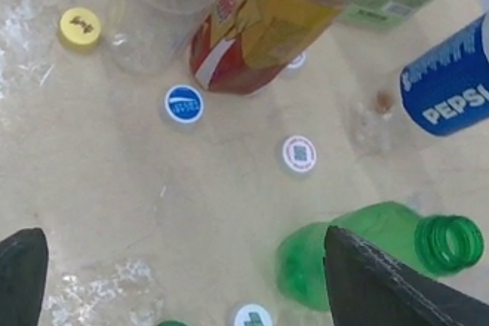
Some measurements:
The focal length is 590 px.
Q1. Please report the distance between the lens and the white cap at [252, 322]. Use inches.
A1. 15.6 in

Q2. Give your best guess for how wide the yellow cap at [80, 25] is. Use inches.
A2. 1.1 in

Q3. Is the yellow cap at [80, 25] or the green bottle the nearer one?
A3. the green bottle

